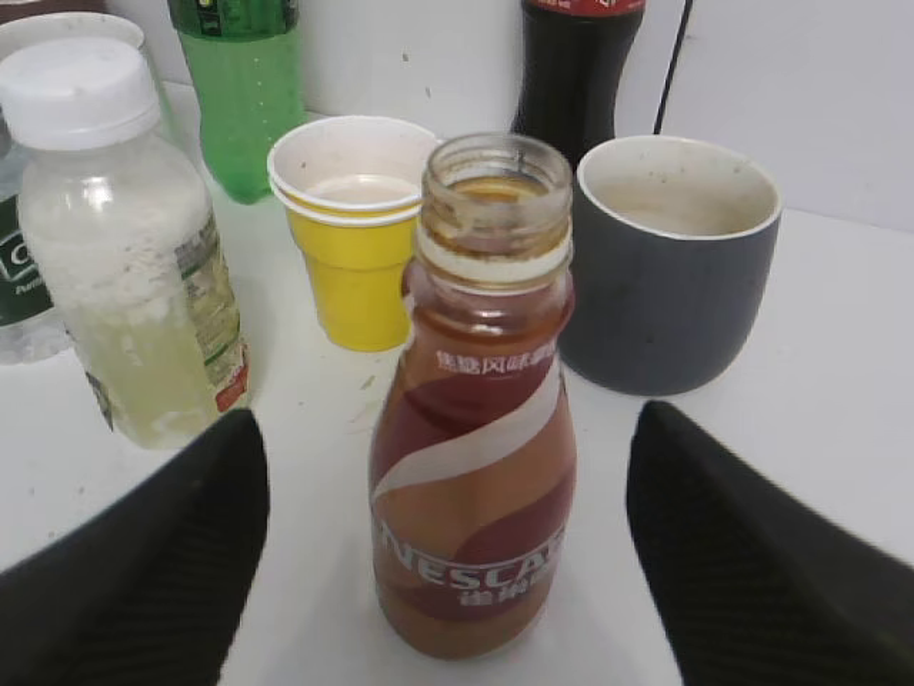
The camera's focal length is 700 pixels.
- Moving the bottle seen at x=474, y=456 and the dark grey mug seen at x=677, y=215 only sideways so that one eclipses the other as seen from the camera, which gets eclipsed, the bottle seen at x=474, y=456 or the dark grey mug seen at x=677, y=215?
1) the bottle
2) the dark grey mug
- 2
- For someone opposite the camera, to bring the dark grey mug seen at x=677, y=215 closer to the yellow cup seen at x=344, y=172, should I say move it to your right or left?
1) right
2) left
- 1
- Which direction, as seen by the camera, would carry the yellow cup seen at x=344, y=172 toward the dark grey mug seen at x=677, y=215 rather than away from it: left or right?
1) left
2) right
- 2
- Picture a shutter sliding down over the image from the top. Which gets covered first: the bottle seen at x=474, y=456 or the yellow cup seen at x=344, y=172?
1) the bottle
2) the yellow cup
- 2
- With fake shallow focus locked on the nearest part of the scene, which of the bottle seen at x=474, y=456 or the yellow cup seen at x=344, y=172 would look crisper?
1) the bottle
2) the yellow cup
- 1
